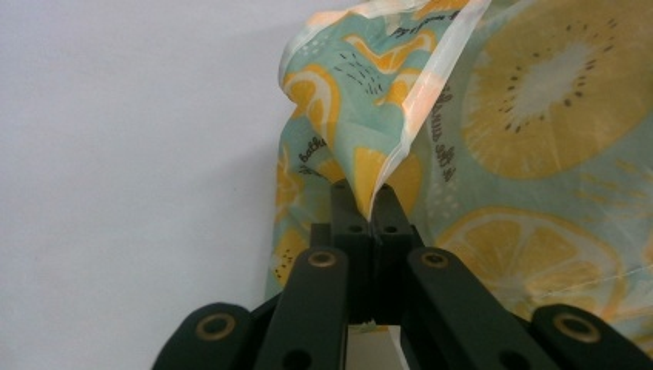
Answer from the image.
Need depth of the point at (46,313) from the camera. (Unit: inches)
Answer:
about 5.1 in
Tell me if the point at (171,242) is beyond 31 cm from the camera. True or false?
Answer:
false
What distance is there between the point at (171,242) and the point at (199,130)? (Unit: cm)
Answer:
about 5.9 cm
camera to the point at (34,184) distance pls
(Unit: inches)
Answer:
about 5.5 in
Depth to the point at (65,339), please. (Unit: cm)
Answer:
about 12.8 cm
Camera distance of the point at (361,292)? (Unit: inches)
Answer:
about 3.2 in
